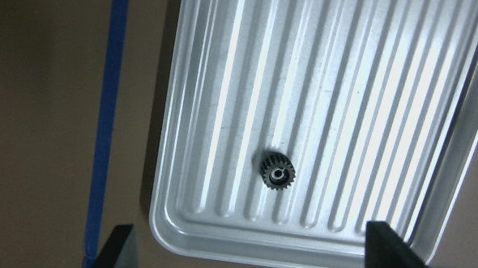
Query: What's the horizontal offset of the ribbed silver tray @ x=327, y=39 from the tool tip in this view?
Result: Maybe 5.4 cm right.
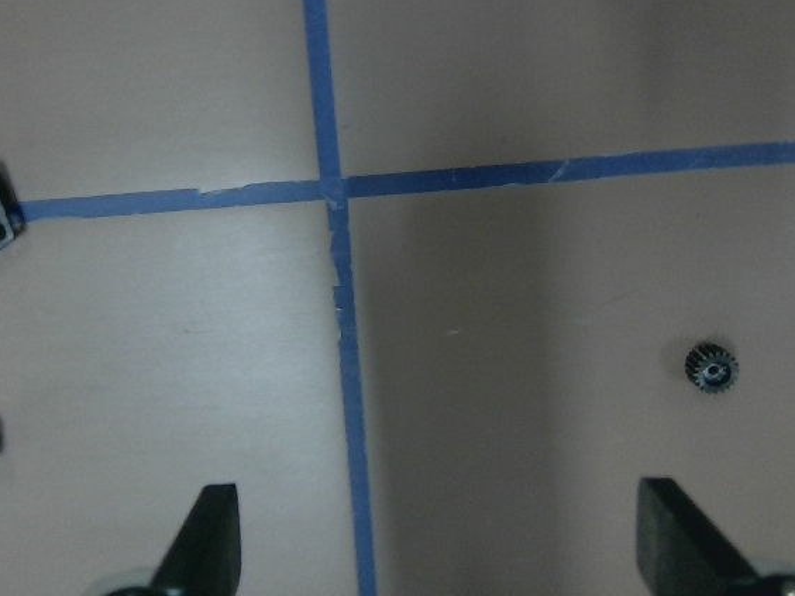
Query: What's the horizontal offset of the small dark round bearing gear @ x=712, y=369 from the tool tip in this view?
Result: Maybe 14.5 cm right.
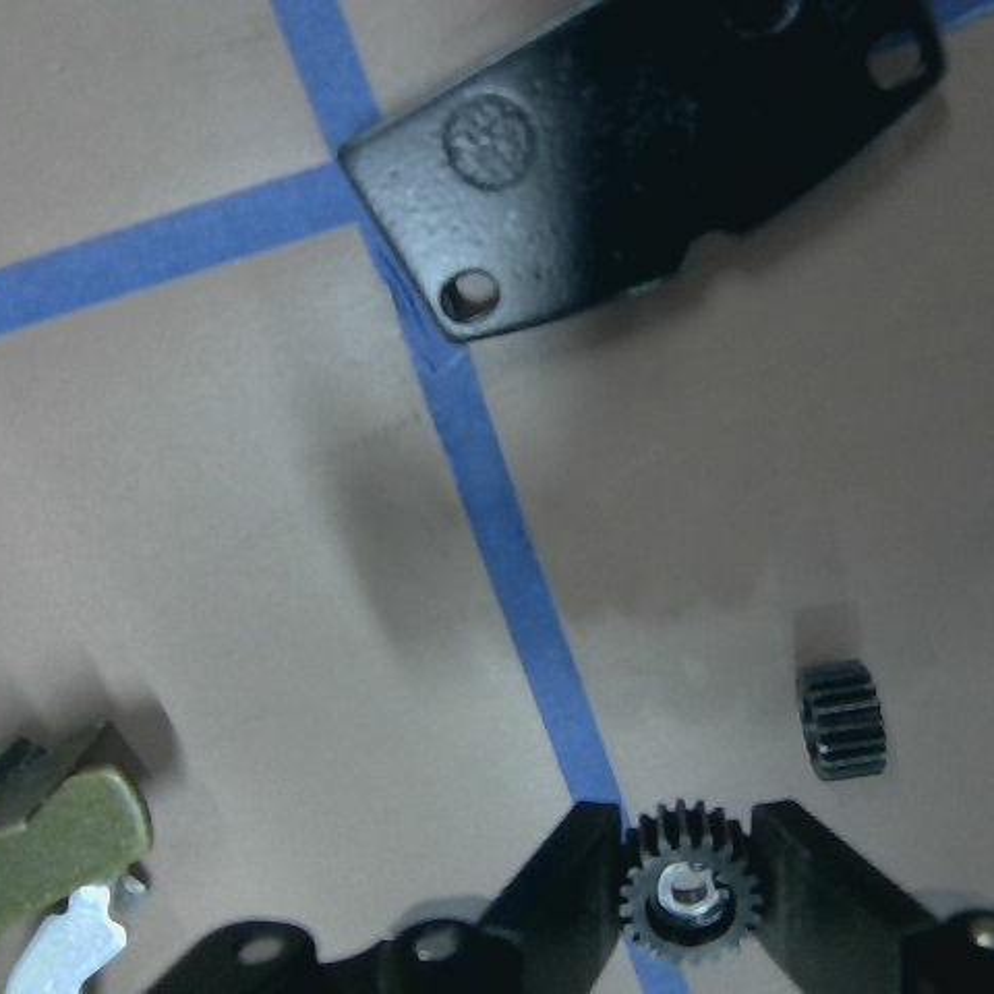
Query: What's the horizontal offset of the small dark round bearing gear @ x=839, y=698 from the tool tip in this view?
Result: Maybe 3.0 cm right.
